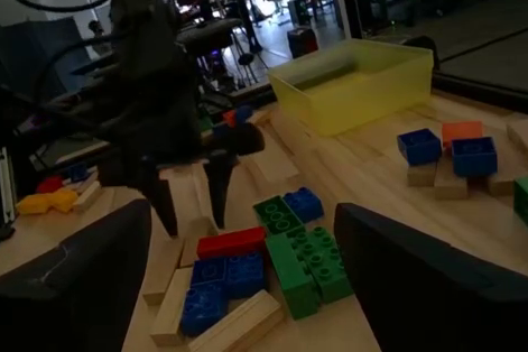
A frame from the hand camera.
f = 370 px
Operator: To avoid crossing, the arm entering from the image's right edge should take which object, the long wooden block at 248,323 or the small blue brick at 419,144?
Robot: the small blue brick
Operator: In a left-right mirrored copy of this photo, which side shows the small blue brick at 419,144, left or right?
Robot: left
